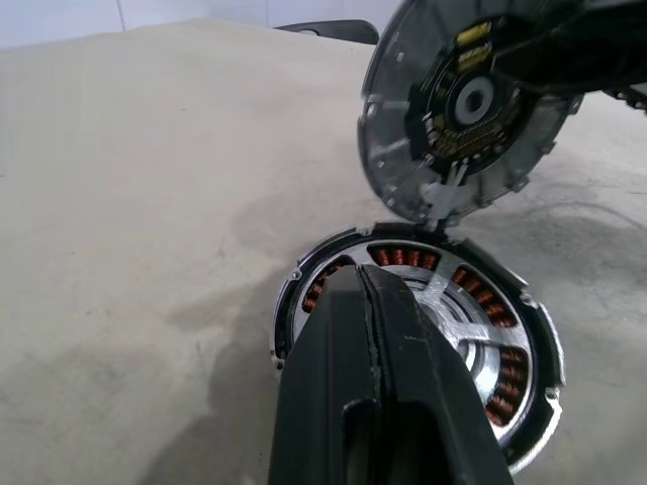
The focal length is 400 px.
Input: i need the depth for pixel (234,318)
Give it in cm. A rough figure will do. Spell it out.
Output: seventeen centimetres
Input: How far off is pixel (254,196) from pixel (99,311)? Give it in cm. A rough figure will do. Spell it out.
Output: eleven centimetres
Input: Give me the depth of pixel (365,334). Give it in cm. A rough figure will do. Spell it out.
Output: seven centimetres
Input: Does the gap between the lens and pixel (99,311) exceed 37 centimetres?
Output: nope
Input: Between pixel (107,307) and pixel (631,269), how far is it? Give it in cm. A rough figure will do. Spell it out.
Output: twenty-six centimetres
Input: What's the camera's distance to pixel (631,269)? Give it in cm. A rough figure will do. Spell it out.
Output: twenty-one centimetres
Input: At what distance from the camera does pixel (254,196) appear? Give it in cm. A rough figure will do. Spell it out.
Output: twenty-five centimetres
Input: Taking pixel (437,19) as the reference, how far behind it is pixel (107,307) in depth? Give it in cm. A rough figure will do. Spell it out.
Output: six centimetres
